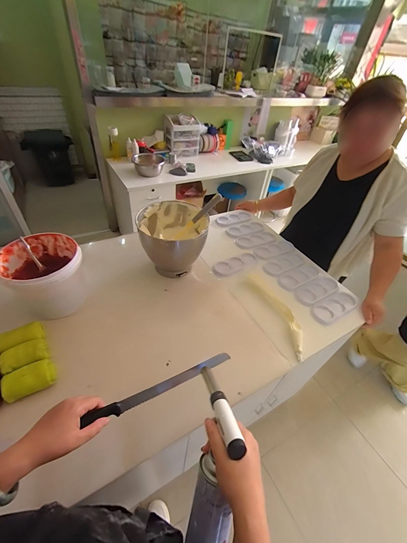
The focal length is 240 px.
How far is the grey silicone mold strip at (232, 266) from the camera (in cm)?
99.0
